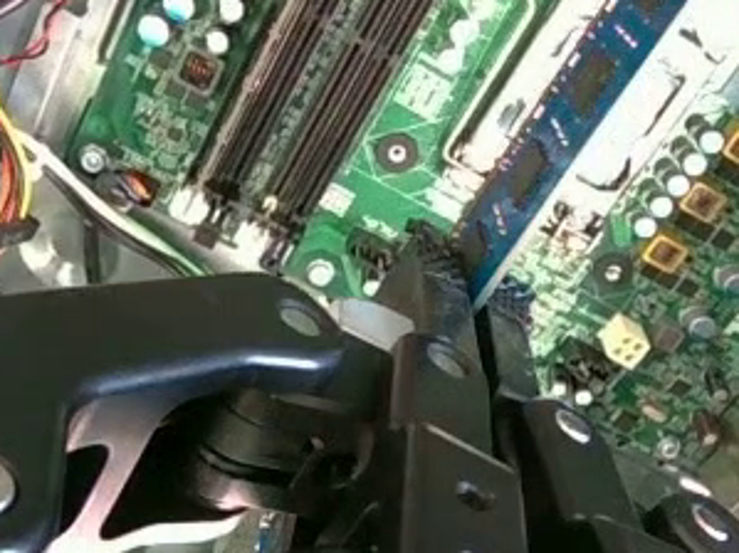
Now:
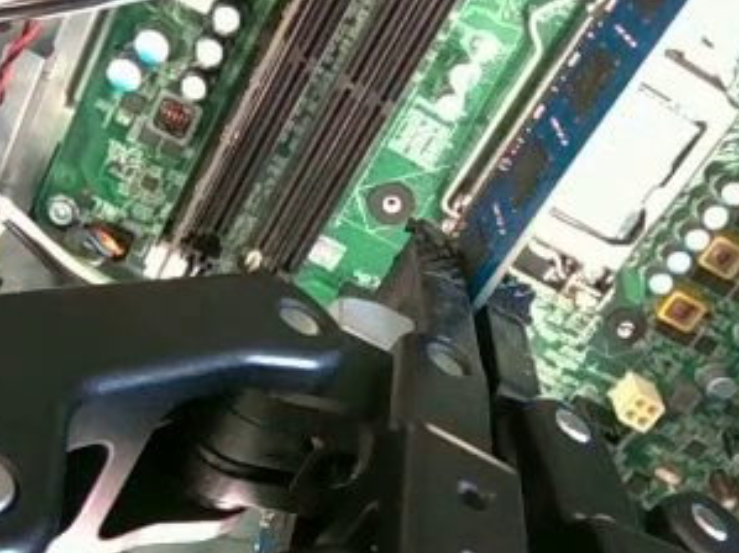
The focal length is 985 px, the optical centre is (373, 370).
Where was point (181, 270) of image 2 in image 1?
[203, 214]
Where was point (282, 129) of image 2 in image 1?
[297, 83]
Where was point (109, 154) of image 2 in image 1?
[138, 106]
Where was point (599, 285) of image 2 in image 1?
[588, 229]
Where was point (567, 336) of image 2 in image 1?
[559, 280]
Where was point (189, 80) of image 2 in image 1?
[212, 35]
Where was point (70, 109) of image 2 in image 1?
[101, 66]
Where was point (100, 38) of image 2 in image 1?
out of view
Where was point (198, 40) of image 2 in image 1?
out of view
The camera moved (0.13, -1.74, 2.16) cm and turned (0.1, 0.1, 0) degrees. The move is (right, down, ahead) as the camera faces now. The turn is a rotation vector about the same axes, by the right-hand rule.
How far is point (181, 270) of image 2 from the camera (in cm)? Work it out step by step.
Same point in image 1: (203, 214)
Lens distortion: small
Corrected for the turn = (203, 214) rotated by (-0.1, -0.1, 0) degrees = (201, 216)
Disparity in y = 216 - 270 = -54 px
Pixels from centre = 216 - 370 = -154 px
Depth = (focal length · move down - pixels from centre · move ahead) / disparity = (985 · (-1.74) - (-154) · 2.16) / (-54) = (-1713.9 - (-332.64)) / (-54) = -1381.26 / (-54) = 25.6 cm
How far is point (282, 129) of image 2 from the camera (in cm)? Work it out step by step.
Same point in image 1: (297, 83)
Lens distortion: small
Corrected for the turn = (297, 83) rotated by (-0.1, -0.1, 0) degrees = (295, 85)
Disparity in y = 85 - 129 = -44 px
Pixels from centre = 85 - 370 = -285 px
Depth = (focal length · move down - pixels from centre · move ahead) / disparity = (985 · (-1.74) - (-285) · 2.16) / (-44) = (-1713.9 - (-615.6)) / (-44) = -1098.3 / (-44) = 25.0 cm
